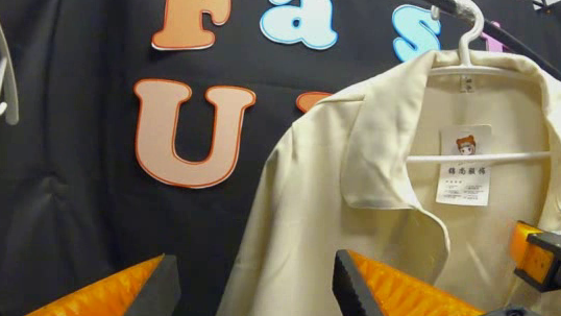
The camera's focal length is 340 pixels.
The estimated depth of the spot at (220, 75) from the camera is 0.853 m.
The depth of the spot at (413, 5) is 0.942 m.
Between the spot at (208, 15) and the spot at (293, 18), the distance is 0.254 m.
Going straight from the spot at (18, 96) to the spot at (220, 75) covers 0.542 m.
In the comparison between the spot at (18, 96) and the spot at (293, 18), the closer to the camera is the spot at (18, 96).
The camera is separated from the spot at (421, 158) by 0.304 m.
From the spot at (342, 278) to the spot at (421, 158) it is 0.204 m.
